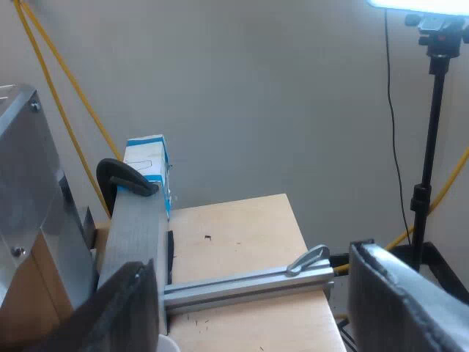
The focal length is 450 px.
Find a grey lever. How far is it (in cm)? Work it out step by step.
Pixel: (319, 252)
Edge pixels: (285, 271), (328, 248)
Size in the image = sqrt((328 - 285)**2 + (271 - 248)**2) = 49 px
Actual size ~ 7.4 cm
Depth = focal length * actual size / size in the image = 450 * 7.4 / 49 = 68.0 cm
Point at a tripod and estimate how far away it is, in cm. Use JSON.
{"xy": [443, 32], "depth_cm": 71.3}
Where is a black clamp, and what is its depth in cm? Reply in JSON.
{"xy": [114, 172], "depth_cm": 80.5}
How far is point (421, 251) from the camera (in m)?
1.01
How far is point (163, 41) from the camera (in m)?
1.20
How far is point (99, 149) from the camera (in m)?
1.32
